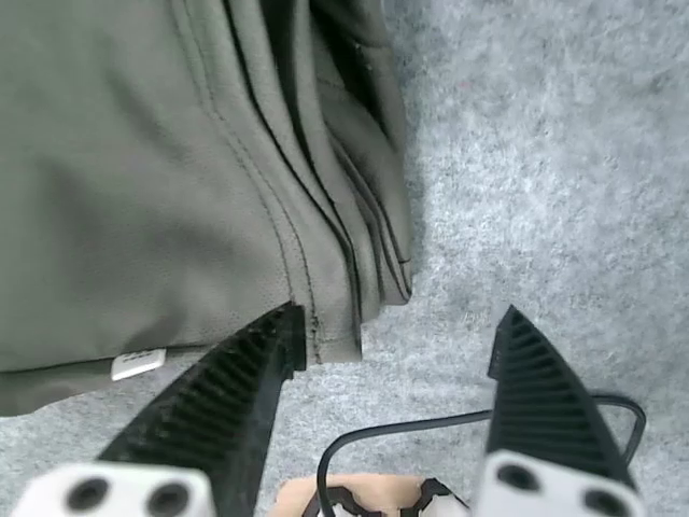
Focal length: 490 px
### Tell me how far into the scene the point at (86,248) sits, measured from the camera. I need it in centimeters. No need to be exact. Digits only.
15

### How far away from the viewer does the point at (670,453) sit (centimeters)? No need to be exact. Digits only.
21

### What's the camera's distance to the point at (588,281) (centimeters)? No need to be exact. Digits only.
17

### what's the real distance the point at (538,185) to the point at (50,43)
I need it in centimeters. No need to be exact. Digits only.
14

